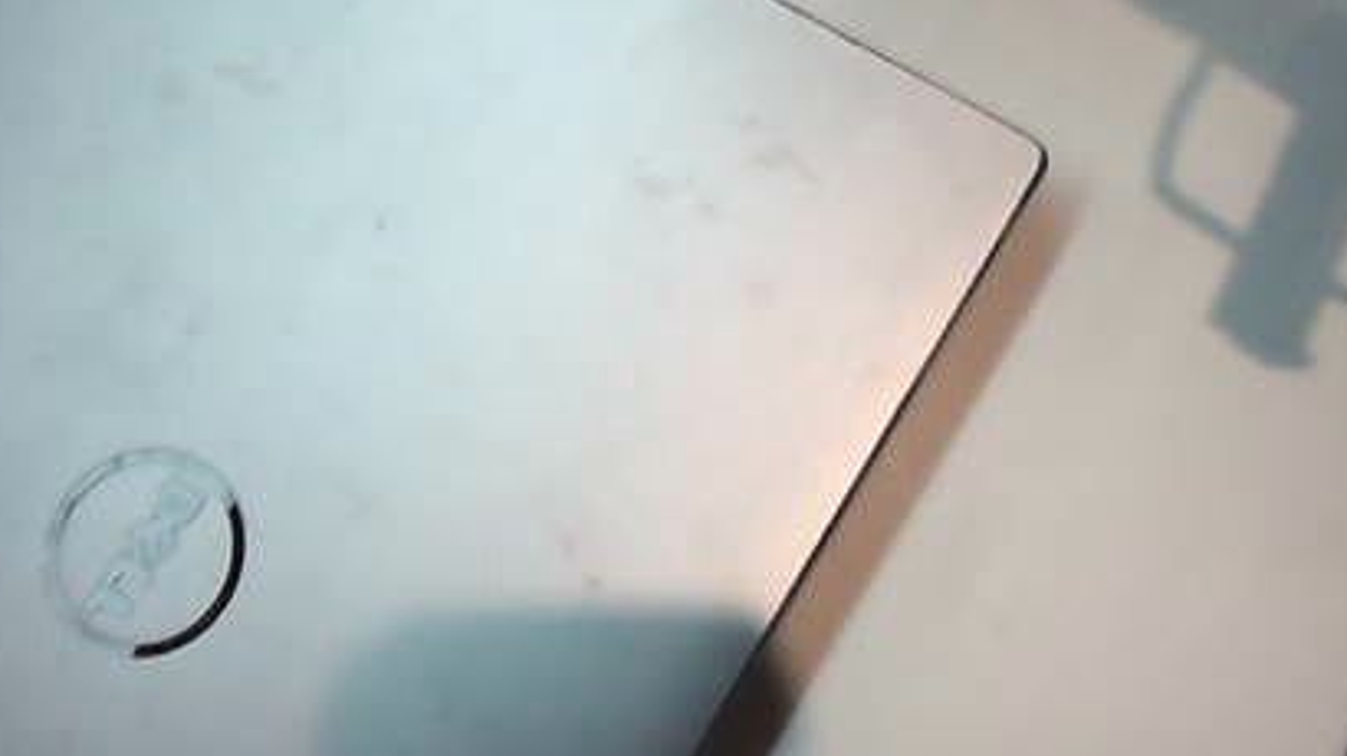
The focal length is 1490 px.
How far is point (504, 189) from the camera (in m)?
0.303
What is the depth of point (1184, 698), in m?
0.293
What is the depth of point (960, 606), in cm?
30.0
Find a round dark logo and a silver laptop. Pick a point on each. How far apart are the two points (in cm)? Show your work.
Round dark logo: pixel (142, 543), depth: about 29.5 cm
Silver laptop: pixel (313, 363), depth: about 29.9 cm
Gap across the image: about 4.8 cm
Depth gap = 29.9 - 29.5 = 0.4 cm
Total distance = sqrt(gap across the image^2 + depth gap^2) = sqrt(4.8^2 + 0.4^2) = 4.8 cm
